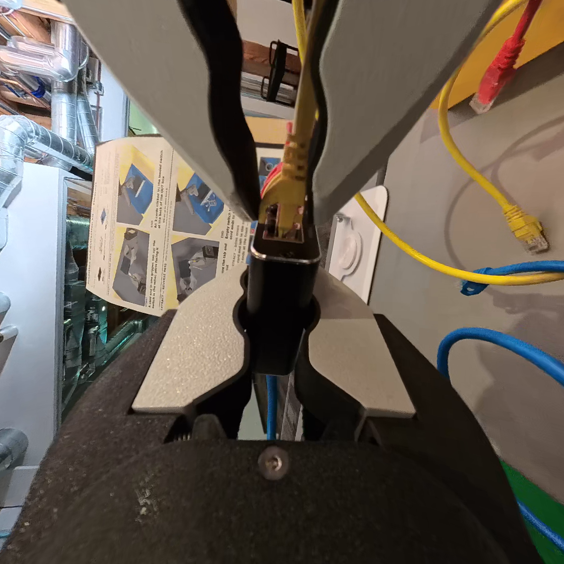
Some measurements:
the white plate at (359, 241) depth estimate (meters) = 0.460
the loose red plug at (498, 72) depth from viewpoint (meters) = 0.172
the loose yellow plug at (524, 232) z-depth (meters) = 0.207
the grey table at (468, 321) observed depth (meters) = 0.258
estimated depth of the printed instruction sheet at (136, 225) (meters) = 0.424
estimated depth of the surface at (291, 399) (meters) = 3.093
